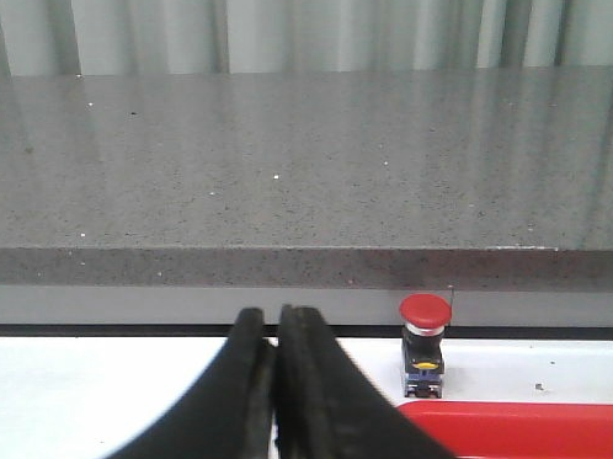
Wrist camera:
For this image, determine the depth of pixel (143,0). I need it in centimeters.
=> 104.7
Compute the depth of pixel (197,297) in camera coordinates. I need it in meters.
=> 0.548
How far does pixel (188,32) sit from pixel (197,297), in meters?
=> 0.664
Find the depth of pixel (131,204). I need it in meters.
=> 0.600
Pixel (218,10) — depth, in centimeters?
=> 106.9
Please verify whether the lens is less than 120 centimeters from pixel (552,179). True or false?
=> True
